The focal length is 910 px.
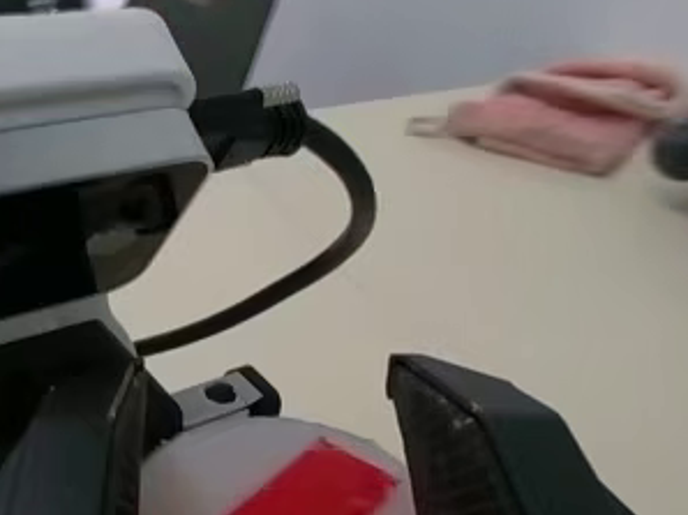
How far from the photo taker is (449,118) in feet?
2.735

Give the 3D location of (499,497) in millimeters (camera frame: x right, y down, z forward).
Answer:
(12, 19, 74)

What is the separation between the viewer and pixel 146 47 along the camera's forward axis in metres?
0.131

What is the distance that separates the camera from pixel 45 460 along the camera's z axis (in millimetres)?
70

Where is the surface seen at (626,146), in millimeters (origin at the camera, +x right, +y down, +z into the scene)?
(225, -89, 799)

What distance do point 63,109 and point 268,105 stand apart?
54 mm

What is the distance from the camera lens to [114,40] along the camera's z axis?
0.129 metres

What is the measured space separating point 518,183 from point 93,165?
66.8cm

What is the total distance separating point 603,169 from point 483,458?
0.729m

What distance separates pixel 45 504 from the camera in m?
0.065

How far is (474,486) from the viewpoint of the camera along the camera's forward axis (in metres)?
0.078

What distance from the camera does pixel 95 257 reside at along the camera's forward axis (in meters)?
0.141

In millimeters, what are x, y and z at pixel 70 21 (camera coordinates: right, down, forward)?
(-39, -34, 127)

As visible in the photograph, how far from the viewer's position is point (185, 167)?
0.429 feet

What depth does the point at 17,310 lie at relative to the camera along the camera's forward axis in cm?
12.9
